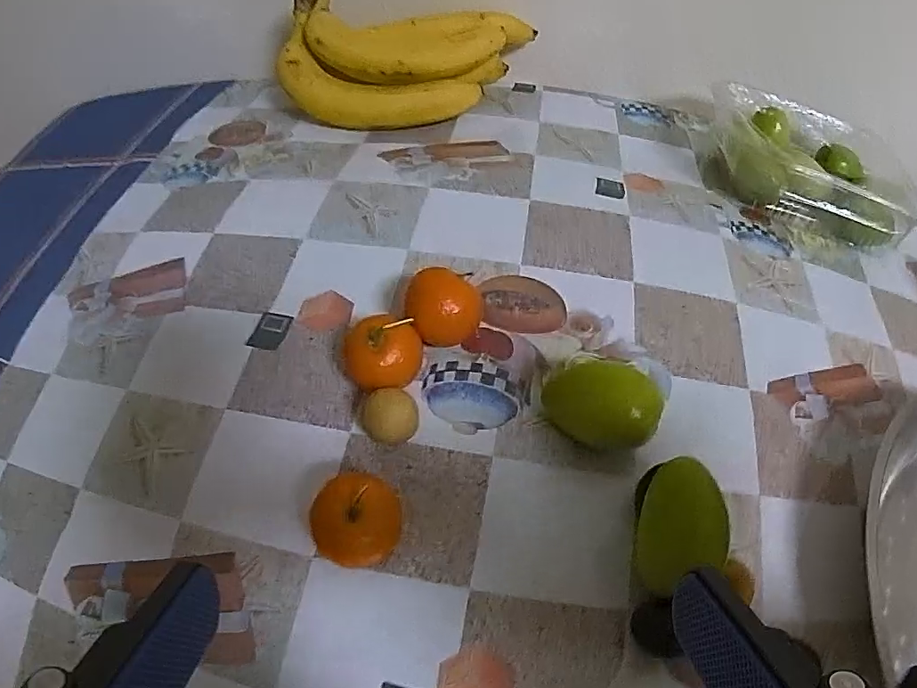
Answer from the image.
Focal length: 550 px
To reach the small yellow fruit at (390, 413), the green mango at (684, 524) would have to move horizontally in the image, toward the left.
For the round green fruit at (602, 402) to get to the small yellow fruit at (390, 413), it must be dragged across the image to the left.
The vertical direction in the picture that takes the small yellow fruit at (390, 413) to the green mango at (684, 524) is down.
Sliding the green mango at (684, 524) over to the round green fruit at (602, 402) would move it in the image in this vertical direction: up.
